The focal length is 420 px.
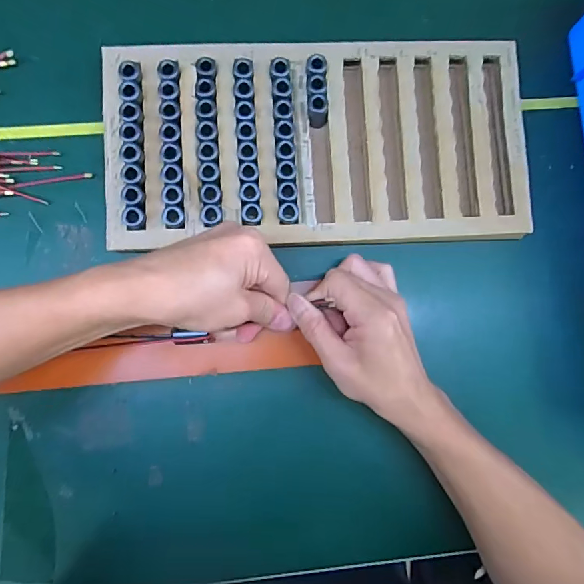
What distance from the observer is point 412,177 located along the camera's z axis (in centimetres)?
36.1

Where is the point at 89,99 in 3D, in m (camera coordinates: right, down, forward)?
(-0.178, -0.169, 0.373)

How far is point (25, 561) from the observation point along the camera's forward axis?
342mm

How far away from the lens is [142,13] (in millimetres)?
396

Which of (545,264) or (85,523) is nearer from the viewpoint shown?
(85,523)

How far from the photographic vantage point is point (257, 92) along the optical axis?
36.0 cm

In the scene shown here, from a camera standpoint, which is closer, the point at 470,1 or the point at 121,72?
the point at 121,72

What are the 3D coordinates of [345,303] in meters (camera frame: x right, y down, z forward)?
(0.038, 0.008, 0.308)

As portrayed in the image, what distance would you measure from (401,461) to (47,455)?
0.964 ft

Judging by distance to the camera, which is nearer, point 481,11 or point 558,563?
point 558,563

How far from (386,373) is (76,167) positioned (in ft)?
1.020

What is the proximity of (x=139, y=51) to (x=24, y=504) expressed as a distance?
1.269ft

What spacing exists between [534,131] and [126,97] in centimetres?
36.7

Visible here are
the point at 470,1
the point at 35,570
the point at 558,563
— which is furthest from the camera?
the point at 470,1

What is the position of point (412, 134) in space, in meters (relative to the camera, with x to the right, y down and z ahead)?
(0.103, -0.135, 0.364)

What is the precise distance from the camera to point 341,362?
1.021 ft

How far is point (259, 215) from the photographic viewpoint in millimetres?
347

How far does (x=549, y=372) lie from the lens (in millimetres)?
391

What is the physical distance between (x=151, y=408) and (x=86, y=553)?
128 millimetres

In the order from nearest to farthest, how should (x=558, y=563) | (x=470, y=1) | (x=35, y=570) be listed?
1. (x=558, y=563)
2. (x=35, y=570)
3. (x=470, y=1)

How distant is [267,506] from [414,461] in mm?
139

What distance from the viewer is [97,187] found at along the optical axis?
1.202ft

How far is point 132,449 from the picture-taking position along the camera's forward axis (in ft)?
1.163
